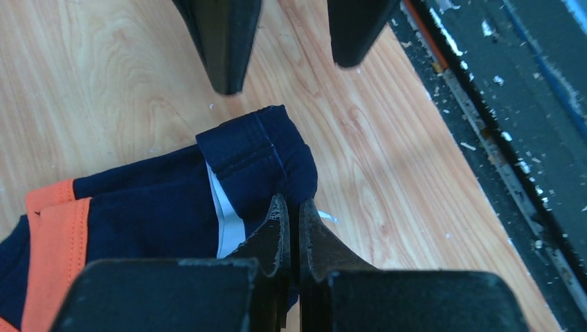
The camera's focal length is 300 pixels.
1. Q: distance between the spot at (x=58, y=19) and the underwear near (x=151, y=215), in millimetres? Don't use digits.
One hundred thirty-eight millimetres
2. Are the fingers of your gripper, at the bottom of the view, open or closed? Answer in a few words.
Closed, or nearly so
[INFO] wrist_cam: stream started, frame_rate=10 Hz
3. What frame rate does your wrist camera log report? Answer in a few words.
10 Hz
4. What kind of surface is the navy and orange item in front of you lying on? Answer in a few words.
A light wood-grain surface
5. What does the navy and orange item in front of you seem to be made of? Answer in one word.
Fabric
